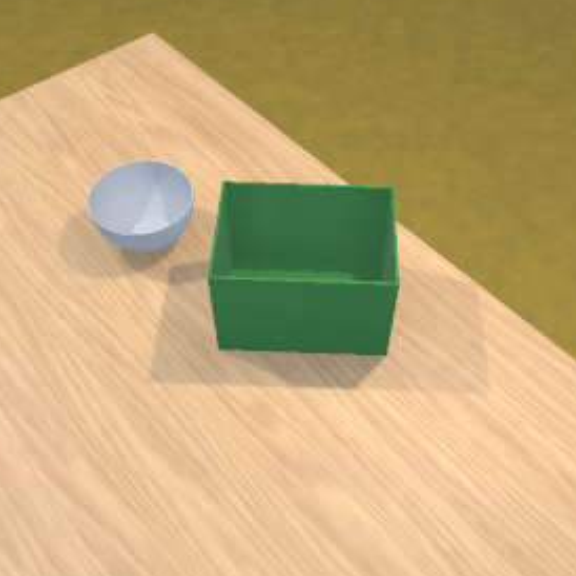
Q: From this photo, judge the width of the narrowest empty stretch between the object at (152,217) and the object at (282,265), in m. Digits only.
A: 0.048
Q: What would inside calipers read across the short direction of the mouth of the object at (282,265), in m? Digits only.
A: 0.132
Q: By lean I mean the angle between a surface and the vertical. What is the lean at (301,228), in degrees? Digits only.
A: 0
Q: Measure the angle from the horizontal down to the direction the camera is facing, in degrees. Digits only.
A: 52
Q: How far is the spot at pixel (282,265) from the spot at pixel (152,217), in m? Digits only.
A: 0.187
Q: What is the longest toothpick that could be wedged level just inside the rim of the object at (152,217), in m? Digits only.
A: 0.123
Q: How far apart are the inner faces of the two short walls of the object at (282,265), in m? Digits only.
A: 0.183
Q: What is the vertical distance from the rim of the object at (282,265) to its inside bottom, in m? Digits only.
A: 0.124
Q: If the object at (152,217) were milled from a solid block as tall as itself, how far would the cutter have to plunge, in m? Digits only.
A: 0.063
